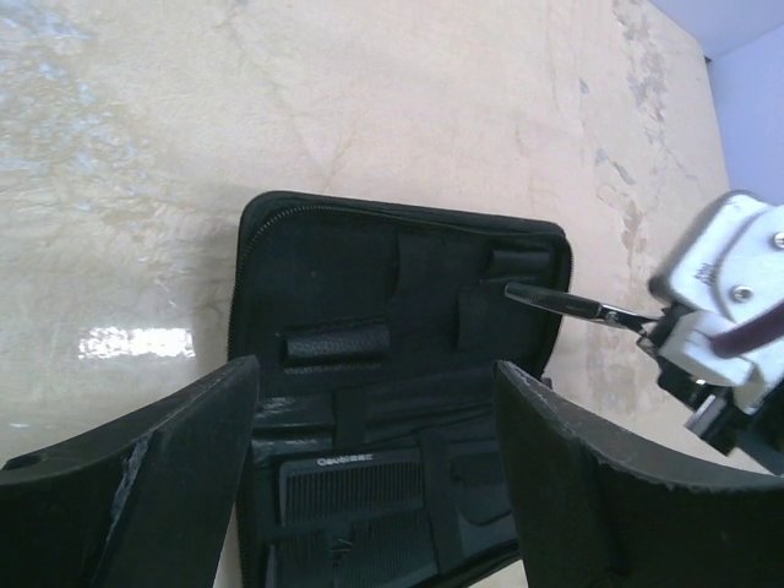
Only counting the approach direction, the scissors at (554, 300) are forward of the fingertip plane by 11 cm.
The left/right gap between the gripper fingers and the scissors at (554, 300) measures 10 cm right.
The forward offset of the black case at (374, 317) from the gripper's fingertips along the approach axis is 7 cm.
